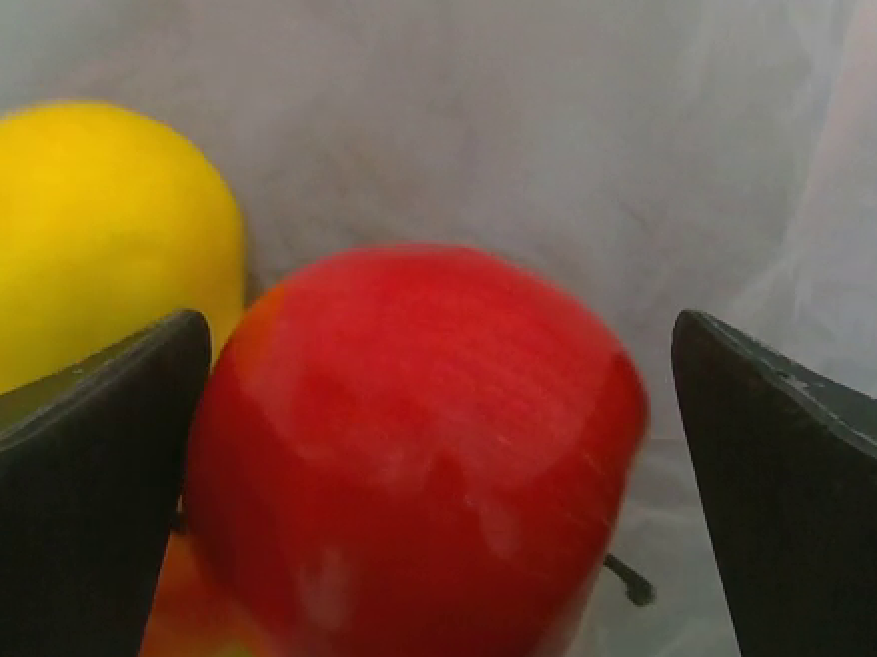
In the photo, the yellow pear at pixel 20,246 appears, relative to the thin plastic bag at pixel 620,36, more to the left.
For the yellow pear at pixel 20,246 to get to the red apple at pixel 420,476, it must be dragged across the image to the right.
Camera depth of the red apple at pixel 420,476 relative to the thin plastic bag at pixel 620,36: closer.
